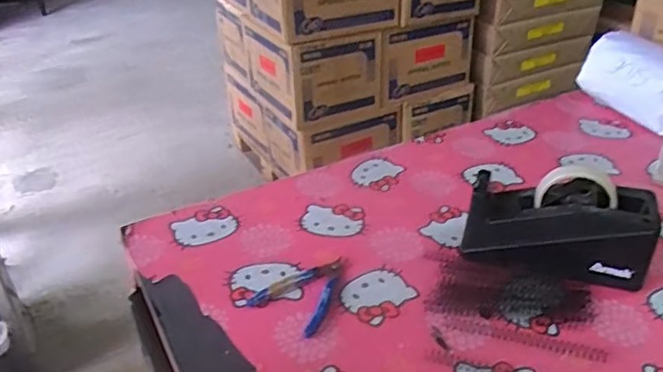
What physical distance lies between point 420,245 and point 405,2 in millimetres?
1621

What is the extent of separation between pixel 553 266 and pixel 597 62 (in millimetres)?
541

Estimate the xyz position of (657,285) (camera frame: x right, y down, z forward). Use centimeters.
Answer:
(36.7, 11.3, 63.0)

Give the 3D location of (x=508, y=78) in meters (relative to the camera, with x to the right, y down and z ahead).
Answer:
(0.804, -0.489, 2.601)

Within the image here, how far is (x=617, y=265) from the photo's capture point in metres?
0.61

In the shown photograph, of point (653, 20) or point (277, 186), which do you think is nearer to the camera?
point (277, 186)

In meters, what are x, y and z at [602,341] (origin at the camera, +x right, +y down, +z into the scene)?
(0.271, 0.156, 0.563)

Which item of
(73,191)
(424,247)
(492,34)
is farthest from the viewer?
(73,191)

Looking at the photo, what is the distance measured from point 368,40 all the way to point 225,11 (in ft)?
2.62

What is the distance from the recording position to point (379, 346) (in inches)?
22.67

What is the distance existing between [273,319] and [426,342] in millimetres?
160

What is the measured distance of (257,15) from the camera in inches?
85.08

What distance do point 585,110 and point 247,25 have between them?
1.57m

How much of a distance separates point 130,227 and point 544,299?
509 mm

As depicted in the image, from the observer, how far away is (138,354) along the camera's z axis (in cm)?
173.3

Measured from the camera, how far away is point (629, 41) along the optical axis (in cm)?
99.3

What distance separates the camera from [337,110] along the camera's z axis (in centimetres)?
216.8

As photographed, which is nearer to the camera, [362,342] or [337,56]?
[362,342]

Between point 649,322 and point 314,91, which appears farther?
point 314,91

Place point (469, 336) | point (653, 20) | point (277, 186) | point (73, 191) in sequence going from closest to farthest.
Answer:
point (469, 336) → point (277, 186) → point (653, 20) → point (73, 191)

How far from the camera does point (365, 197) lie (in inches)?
31.83

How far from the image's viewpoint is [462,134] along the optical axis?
3.179ft

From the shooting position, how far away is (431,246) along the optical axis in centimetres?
70.8
